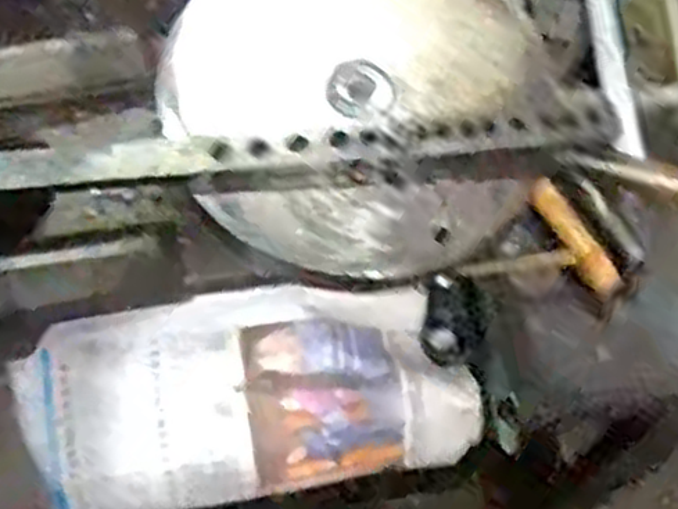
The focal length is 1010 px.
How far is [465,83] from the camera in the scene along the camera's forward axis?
0.520 m

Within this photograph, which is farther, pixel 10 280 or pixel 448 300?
pixel 448 300

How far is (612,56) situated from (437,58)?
0.145m

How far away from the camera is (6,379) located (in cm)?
53.8

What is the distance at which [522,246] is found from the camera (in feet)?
1.947

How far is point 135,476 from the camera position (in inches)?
21.56

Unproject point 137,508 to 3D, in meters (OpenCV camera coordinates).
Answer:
(-0.111, 0.140, 0.556)

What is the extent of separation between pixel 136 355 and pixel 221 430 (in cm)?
6.1

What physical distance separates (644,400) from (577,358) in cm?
4.6

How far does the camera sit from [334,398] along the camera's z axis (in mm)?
545

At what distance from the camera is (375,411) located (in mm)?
548

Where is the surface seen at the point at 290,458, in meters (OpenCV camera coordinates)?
(-0.027, 0.110, 0.551)

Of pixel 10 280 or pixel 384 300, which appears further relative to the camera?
pixel 384 300

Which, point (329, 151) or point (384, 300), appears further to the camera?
point (384, 300)

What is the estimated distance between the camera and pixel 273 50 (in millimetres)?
507

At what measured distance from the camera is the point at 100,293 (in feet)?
1.554

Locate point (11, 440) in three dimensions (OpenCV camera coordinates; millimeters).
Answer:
(-178, 101, 543)

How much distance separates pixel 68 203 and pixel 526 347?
0.278 m

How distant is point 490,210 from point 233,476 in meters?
0.209

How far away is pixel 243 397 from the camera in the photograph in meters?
0.543

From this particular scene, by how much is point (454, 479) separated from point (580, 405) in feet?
0.283
